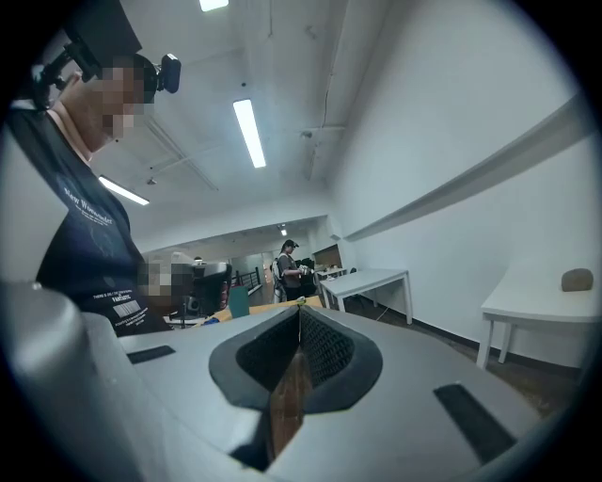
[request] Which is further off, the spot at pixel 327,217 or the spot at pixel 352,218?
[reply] It would be the spot at pixel 327,217.
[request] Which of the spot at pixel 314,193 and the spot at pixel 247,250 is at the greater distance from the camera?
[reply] The spot at pixel 247,250, by depth.
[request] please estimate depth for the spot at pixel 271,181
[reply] 3.61 meters from the camera.
